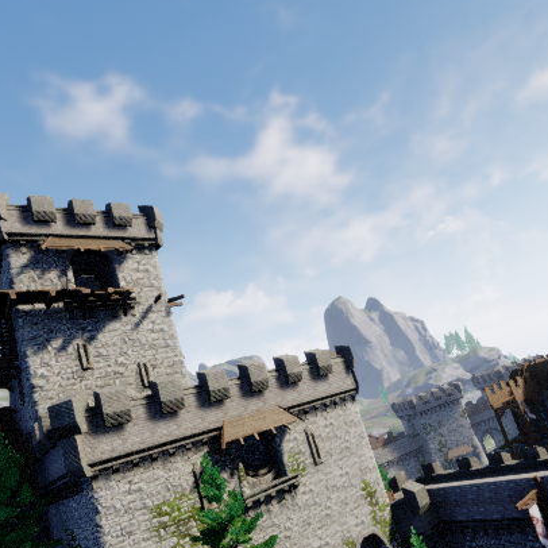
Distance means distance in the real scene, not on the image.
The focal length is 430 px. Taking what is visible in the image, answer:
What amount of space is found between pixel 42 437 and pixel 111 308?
10.5m

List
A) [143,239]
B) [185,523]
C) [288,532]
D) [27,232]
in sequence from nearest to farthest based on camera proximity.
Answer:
[185,523], [288,532], [27,232], [143,239]

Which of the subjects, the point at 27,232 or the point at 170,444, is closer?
the point at 170,444

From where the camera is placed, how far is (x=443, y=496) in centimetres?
3018

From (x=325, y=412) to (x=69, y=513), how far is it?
17.1 metres

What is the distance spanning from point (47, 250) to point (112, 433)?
579 inches

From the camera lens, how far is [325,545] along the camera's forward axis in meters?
26.3

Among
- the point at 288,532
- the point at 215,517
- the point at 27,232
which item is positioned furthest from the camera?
the point at 27,232

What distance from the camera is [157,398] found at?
2517 cm

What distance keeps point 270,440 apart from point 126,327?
13207 millimetres

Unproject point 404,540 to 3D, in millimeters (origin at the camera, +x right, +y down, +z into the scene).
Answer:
(9881, 20390, 29703)

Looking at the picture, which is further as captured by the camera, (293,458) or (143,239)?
(143,239)

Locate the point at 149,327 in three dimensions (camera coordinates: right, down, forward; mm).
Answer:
(-9058, 4213, 33314)

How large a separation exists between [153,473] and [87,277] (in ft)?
74.4

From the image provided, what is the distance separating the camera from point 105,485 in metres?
22.2

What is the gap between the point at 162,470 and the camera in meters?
23.9

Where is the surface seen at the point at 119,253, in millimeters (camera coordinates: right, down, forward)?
(-11337, -1250, 34740)

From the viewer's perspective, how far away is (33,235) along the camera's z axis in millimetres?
31834

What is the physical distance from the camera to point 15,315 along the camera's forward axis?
2959 centimetres

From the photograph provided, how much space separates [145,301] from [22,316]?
7.72 meters

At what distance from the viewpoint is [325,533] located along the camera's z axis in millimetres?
26747

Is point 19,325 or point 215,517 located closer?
point 215,517

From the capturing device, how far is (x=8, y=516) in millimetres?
25507
